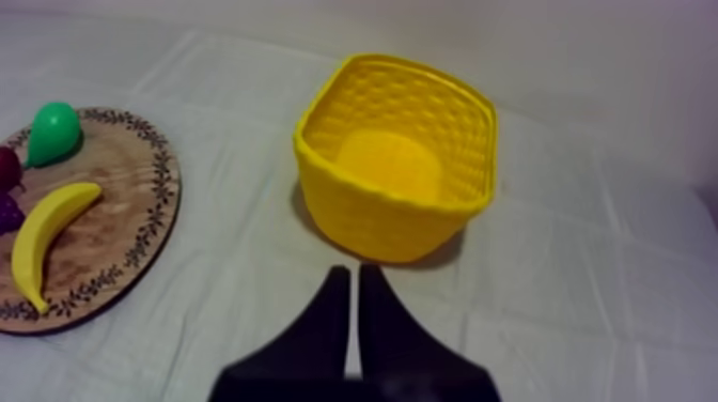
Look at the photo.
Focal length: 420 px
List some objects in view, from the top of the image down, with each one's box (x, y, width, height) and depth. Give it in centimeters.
1. yellow basket: [294, 55, 203, 207]; 50.5 cm
2. green toy pear: [25, 103, 56, 65]; 36.5 cm
3. round wooden board: [0, 108, 181, 227]; 32.3 cm
4. yellow banana: [12, 183, 90, 131]; 31.8 cm

